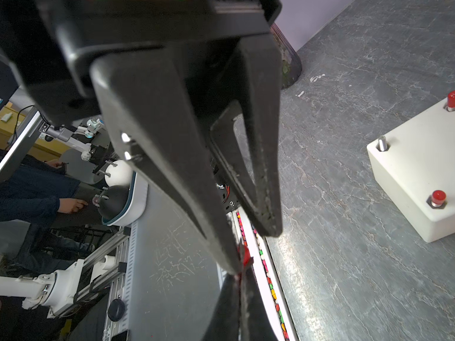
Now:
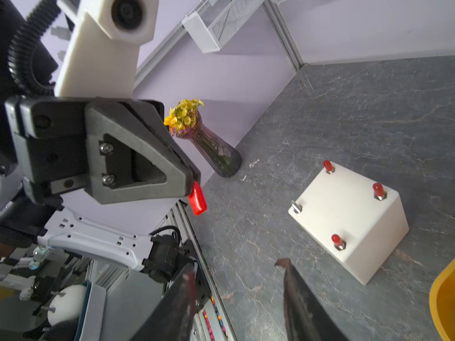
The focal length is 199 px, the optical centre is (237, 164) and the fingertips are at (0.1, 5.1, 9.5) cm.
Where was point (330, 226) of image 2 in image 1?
[428, 178]
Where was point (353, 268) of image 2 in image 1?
[436, 228]
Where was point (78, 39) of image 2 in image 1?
out of view
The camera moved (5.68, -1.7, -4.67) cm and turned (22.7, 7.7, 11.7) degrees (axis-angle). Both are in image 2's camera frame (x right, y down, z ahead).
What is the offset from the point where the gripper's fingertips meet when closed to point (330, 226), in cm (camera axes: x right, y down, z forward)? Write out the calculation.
In image 1: (428, 178)
Lens distortion: small
With the camera's turn undone = (428, 178) rotated by (-22.7, -7.7, -11.7) degrees = (399, 220)
Parallax in x = 399 - 330 = 69 px
Pixels from centre = 399 - 237 = 162 px
Depth = (focal length · move right - pixels from centre · move ahead) / parallax = (199 · 5.68 - 162 · (-4.67)) / 69 = (1130.32 - (-756.54)) / 69 = 1886.86 / 69 = 27.3 cm
Right of the camera ≈ 12.8 cm
Down from the camera ≈ 8.0 cm
Offset = (right, down, depth) - fingertips = (12.8, 8.0, 27.3) - (0.1, 5.1, 9.5) = (12.7, 2.9, 17.8) cm
Between the fingers? no
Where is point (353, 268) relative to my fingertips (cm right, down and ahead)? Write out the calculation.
In image 1: (436, 228)
Lens distortion: small
With the camera's turn undone = (436, 228) rotated by (-22.7, -7.7, -11.7) degrees = (433, 270)
Parallax in x = 433 - 353 = 80 px
Pixels from centre = 433 - 237 = 196 px
Depth = (focal length · move right - pixels from centre · move ahead) / parallax = (199 · 5.68 - 196 · (-4.67)) / 80 = (1130.32 - (-915.32)) / 80 = 2045.64 / 80 = 25.6 cm
Right of the camera ≈ 15.0 cm
Down from the camera ≈ 12.4 cm
Offset = (right, down, depth) - fingertips = (15.0, 12.4, 25.6) - (0.1, 5.1, 9.5) = (14.9, 7.3, 16.1) cm
Between the fingers? no
